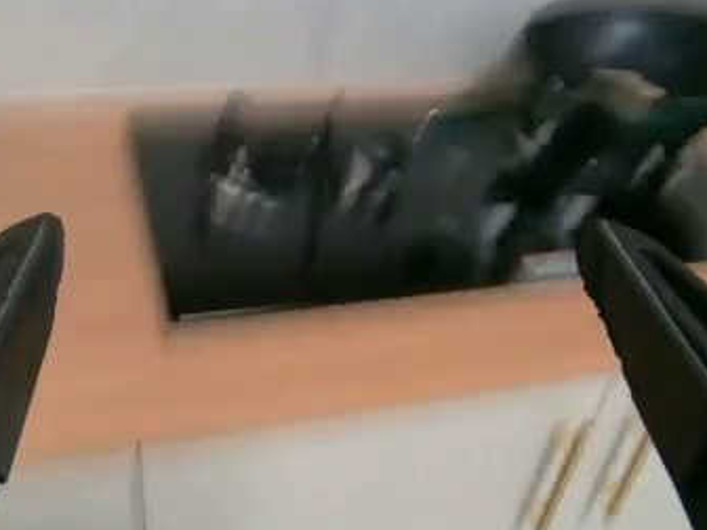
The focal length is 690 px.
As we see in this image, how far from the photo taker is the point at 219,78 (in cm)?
88.8

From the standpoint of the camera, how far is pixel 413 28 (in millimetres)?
939

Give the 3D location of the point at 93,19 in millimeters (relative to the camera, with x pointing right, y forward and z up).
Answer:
(-313, 786, 295)

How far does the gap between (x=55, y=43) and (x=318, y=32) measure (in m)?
0.33

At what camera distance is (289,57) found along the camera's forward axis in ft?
2.97

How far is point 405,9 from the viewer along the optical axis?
0.92 m

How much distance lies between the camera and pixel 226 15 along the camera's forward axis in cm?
83.9

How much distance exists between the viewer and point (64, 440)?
16.81 inches

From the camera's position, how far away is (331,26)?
0.90 m

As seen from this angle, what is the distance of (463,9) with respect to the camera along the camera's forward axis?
0.95m

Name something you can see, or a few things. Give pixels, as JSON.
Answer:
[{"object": "black gas hob", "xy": [447, 213]}]

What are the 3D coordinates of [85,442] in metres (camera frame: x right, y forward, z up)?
(-0.175, 0.430, -0.116)
